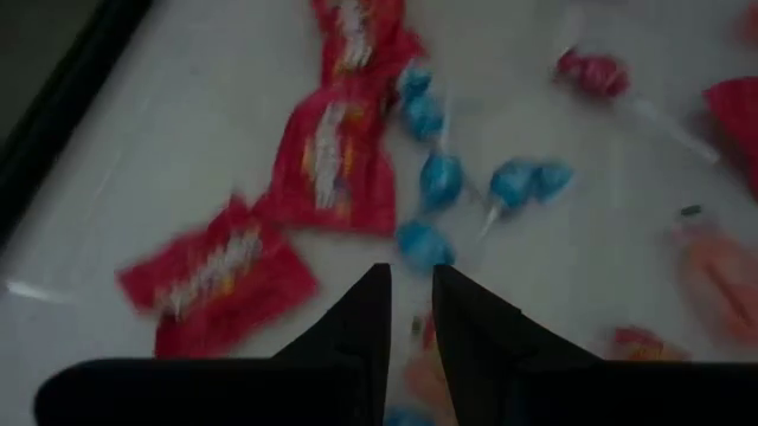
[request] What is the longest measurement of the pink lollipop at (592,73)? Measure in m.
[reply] Around 0.037 meters, longest side.
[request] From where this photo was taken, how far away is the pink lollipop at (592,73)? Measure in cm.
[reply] I'd say 20.2 centimeters.
